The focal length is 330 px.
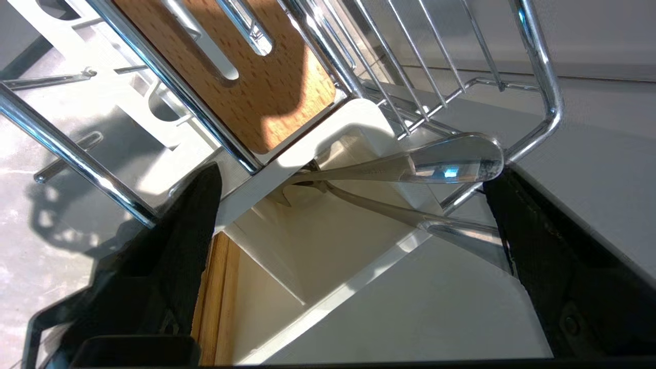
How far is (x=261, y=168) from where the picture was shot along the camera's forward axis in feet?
0.444

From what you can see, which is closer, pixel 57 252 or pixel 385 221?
pixel 385 221

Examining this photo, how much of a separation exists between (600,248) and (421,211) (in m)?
0.087

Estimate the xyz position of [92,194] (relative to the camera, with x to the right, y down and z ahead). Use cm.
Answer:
(-47.1, 1.0, 66.5)

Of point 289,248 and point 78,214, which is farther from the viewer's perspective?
point 78,214

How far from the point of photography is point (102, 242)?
0.698 m

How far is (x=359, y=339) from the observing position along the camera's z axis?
0.202 metres

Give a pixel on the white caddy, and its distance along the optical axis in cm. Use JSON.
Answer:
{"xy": [318, 246], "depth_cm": 19.2}

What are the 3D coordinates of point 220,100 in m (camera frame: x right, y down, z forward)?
(-0.040, -0.033, 0.124)

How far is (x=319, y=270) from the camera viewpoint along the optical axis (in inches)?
6.93

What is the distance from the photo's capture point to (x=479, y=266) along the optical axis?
0.625ft

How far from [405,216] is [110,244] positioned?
74.3 cm

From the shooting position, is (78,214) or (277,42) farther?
(78,214)

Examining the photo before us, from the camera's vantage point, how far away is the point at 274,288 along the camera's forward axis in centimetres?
18.2

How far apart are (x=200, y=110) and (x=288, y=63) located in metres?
0.037

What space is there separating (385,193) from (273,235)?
6.9cm

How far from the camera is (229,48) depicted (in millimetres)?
119

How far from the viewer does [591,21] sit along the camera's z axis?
0.794 feet
